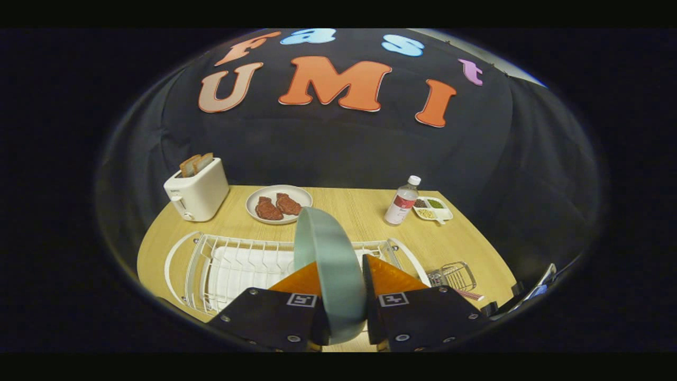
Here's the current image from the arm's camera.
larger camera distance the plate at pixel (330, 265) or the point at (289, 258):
The point at (289, 258)
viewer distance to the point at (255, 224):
16.7 in
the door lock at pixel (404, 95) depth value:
No door lock in view
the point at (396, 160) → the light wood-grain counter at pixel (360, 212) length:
10.9 in
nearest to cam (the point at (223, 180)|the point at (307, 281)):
The point at (307, 281)
